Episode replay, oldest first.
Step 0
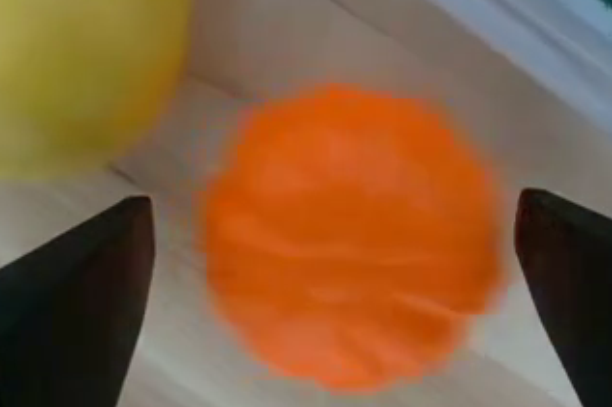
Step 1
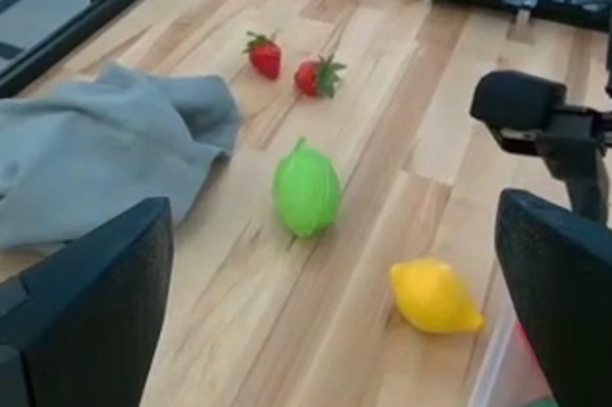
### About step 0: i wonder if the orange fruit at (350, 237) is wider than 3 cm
yes

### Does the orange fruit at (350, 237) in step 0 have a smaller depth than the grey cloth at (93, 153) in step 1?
yes

